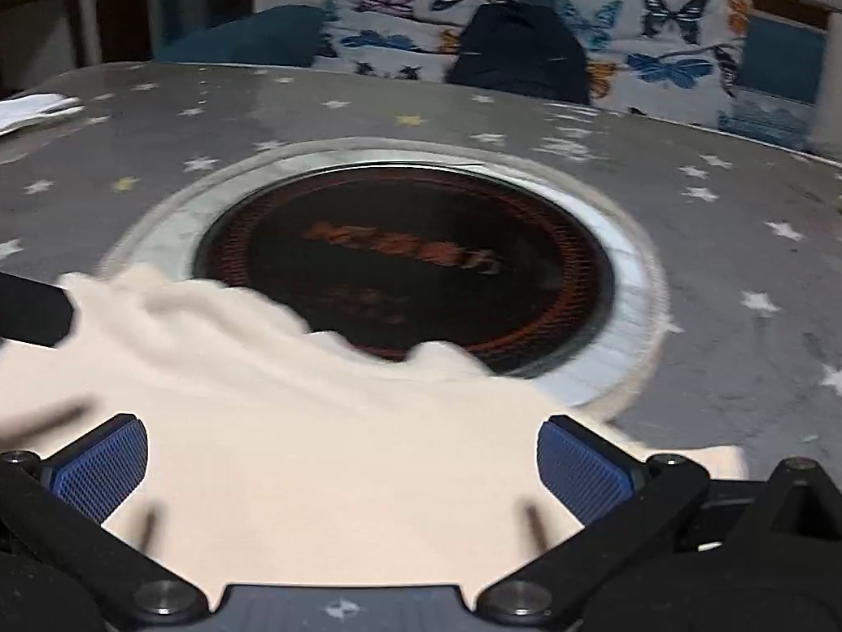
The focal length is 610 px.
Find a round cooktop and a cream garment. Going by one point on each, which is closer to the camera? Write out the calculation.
Round cooktop: at (393, 259), depth ≈ 33.1 cm
Cream garment: at (303, 458), depth ≈ 19.7 cm
Comparison: 19.7 < 33.1
Answer: cream garment
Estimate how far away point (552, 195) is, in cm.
39.2
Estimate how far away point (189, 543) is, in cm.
16.7
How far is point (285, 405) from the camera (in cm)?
22.3
